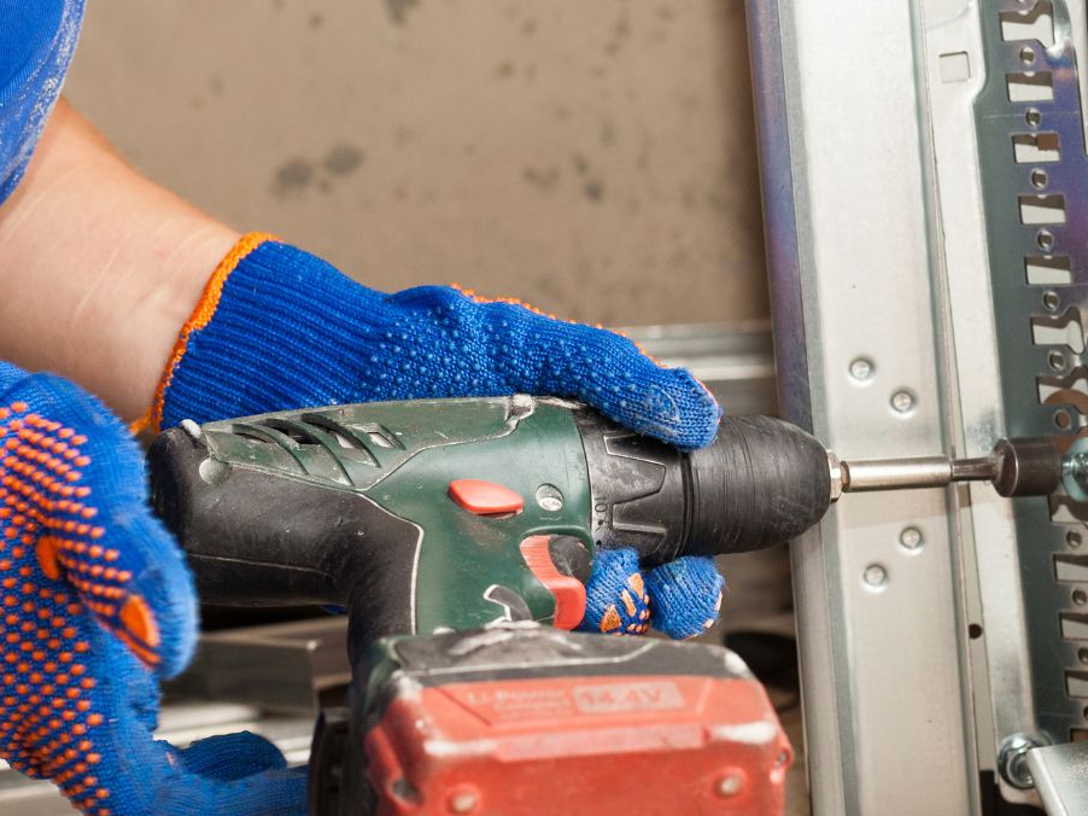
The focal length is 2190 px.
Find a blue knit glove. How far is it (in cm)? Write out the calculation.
Position in the image: (433, 351)
Edges: (206, 291), (720, 578)
Apparent size = sqrt((720 - 206)^2 + (578 - 291)^2) = 589 px
True size ≈ 20.9 cm
Distance from the camera = focal length * true size / apparent size = 2190 * 20.9 / 589 = 77.7 cm
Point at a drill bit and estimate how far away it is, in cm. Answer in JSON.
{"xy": [992, 470], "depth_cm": 80.6}
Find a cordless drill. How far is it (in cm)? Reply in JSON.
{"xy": [503, 697], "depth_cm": 57.2}
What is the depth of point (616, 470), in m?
0.73
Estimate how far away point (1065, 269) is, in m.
0.79
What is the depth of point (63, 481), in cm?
61.2
